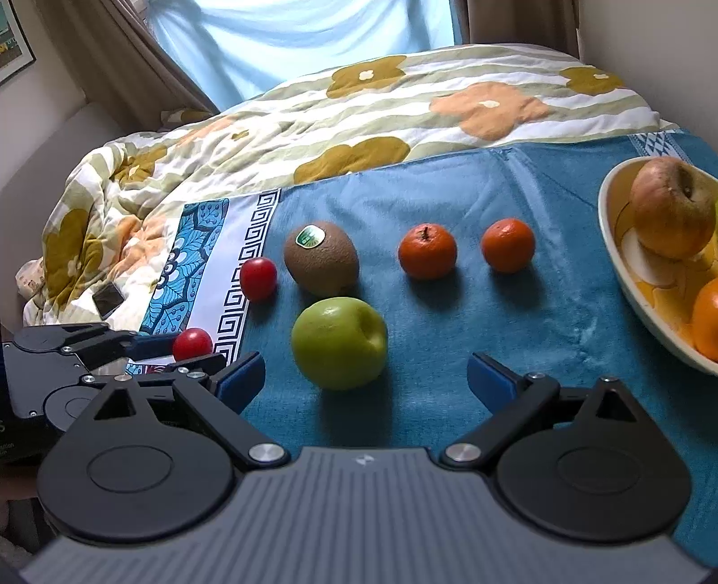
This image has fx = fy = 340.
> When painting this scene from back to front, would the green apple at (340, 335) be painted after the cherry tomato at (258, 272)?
Yes.
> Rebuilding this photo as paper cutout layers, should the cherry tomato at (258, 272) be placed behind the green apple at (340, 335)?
Yes.
